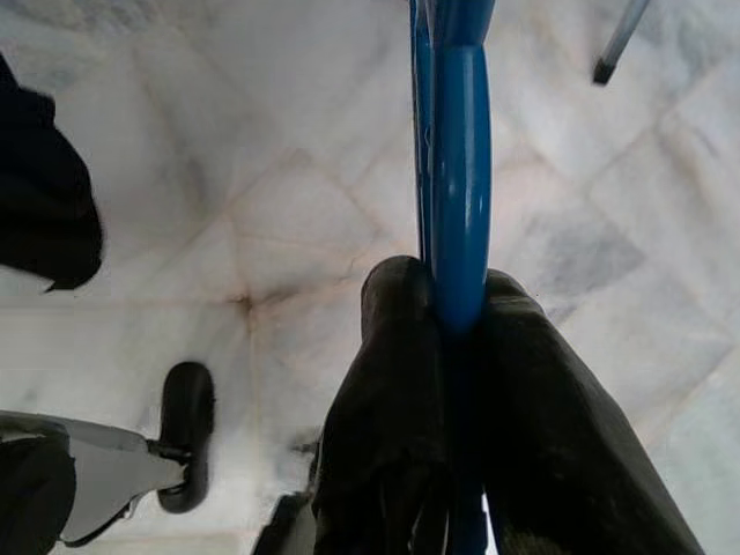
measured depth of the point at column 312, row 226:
0.678 m
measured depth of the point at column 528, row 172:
0.732 m
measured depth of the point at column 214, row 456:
0.634 m
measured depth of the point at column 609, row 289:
0.736 m
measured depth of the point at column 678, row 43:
0.800 m
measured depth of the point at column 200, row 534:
0.624 m
